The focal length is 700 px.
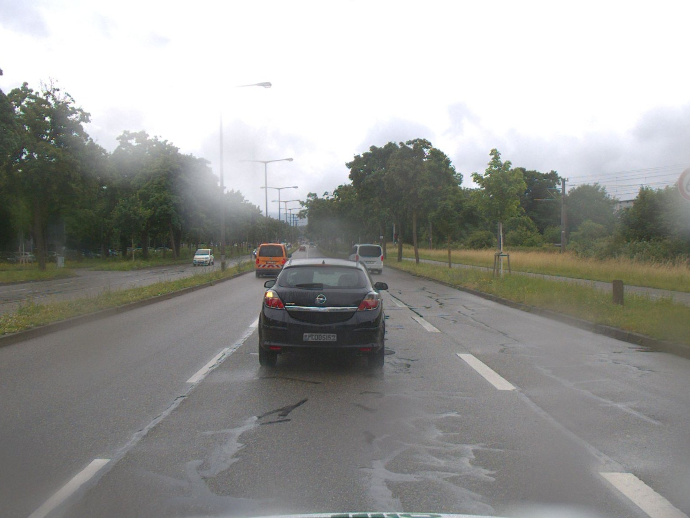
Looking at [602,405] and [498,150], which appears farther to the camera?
[498,150]

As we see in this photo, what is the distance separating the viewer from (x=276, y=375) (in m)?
8.29

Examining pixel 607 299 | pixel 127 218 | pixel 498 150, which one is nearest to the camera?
pixel 607 299

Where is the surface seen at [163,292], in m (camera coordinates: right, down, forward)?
(-5.59, 0.99, 21.52)

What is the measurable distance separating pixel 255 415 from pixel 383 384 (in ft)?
5.06

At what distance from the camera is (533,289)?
21758 millimetres

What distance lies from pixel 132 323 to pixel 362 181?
50812 mm

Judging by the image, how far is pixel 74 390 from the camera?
7.55m

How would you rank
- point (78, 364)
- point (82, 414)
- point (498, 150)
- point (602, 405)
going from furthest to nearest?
point (498, 150), point (78, 364), point (602, 405), point (82, 414)

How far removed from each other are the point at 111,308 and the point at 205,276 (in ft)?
53.1

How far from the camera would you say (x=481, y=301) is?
865 inches

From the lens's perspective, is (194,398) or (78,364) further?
(78,364)

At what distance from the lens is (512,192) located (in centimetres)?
2883

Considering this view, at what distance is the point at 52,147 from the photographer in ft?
144

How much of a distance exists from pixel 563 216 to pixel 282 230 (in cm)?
5017

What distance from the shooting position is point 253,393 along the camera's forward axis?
766cm

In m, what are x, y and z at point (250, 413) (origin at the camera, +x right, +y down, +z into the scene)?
(-1.12, 1.73, 8.23)

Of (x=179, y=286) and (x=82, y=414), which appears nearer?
(x=82, y=414)

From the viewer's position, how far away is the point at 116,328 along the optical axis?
44.3 feet

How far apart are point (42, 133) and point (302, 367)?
41650 millimetres

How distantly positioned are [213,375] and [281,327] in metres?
0.99

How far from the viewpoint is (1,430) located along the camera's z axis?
19.3 ft

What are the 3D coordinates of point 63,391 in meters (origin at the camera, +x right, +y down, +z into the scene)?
(-3.04, 1.36, 7.53)
